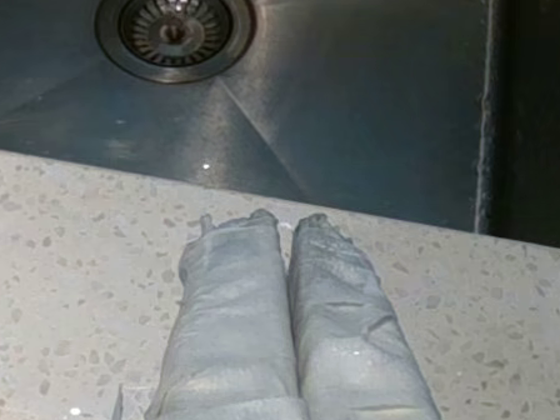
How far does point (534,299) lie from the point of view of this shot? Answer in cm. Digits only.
25.8
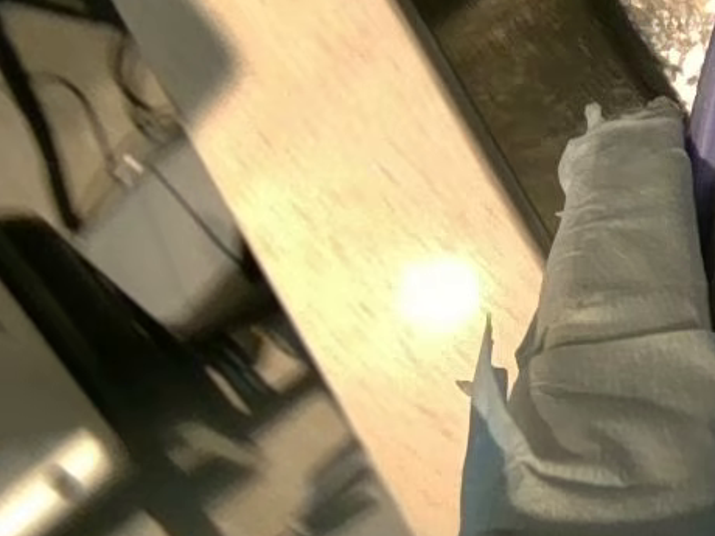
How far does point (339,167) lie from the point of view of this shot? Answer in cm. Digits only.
36.0
